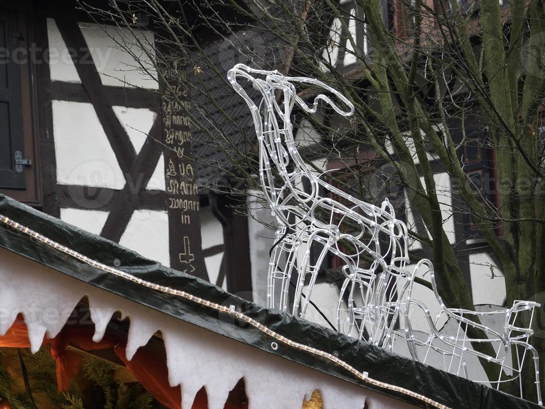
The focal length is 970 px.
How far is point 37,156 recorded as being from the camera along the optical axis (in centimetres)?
792

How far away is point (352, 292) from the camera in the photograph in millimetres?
4821

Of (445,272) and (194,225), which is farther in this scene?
(194,225)

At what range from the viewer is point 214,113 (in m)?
12.1

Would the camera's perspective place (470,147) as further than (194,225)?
Yes

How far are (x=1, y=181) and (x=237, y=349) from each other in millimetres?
4500

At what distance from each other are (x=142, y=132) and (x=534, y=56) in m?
3.37

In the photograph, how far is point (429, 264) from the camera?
533cm

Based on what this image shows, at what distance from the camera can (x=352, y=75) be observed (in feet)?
36.3

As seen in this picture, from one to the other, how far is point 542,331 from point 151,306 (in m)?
3.79

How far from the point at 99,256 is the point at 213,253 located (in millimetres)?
10467

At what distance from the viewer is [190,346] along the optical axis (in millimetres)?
3636

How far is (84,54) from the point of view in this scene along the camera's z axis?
8.39 m

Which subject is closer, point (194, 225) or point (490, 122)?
point (490, 122)

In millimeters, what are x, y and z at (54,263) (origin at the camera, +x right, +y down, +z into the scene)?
(-756, 205, 3341)

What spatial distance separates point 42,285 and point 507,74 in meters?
4.74

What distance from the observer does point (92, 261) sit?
3.38 meters

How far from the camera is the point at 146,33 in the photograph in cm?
870

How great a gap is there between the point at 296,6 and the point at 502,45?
1847 mm

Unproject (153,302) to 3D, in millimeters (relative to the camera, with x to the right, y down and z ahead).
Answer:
(-432, 356, 3510)

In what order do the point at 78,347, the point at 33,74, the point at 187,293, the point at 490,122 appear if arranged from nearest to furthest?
1. the point at 187,293
2. the point at 78,347
3. the point at 490,122
4. the point at 33,74

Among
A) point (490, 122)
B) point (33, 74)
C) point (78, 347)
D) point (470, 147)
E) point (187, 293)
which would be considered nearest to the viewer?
point (187, 293)

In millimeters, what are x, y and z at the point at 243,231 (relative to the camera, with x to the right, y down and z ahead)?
(-405, 381, 13534)
